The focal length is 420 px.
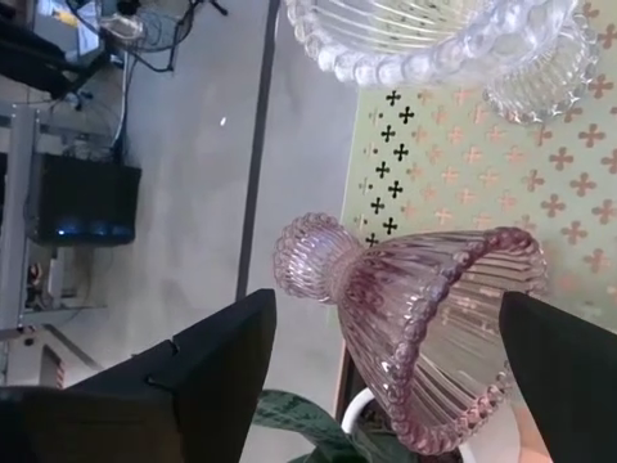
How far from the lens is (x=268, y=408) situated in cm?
18.2

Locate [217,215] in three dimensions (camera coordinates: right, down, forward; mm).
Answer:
(-399, -71, 1908)

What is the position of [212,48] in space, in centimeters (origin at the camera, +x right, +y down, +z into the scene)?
(-45.2, -87.5, 204.2)

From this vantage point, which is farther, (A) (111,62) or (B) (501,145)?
(A) (111,62)

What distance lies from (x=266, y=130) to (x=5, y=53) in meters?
1.778

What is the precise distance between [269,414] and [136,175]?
8.112 feet

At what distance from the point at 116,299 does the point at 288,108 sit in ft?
5.389

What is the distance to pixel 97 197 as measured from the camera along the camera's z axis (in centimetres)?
233.2

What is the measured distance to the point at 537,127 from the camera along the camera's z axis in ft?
0.464

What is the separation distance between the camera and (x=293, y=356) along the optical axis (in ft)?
5.002

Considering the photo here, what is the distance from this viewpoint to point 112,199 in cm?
237.3

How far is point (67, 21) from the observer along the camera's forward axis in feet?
8.739

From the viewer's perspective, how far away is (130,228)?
2.439 meters

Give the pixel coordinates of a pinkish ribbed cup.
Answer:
(433, 327)

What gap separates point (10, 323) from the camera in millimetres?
2367

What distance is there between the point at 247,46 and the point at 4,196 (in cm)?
149.4

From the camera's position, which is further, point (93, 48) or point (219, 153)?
point (93, 48)

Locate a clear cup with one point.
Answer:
[409,31]

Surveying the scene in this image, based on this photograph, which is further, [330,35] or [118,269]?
[118,269]
